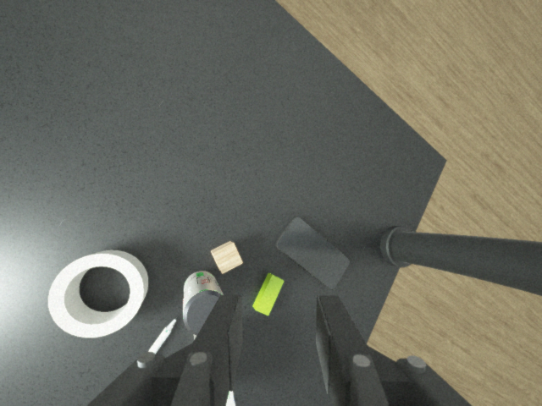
The Euclidean distance from the gripper fingertips to the phone is 378 millimetres.
Along the gripper's pointing direction, the block near x=226, y=256 lies ahead of the fingertips by 278 millimetres.
The block near x=268, y=293 has a depth from the camera of 434 millimetres.
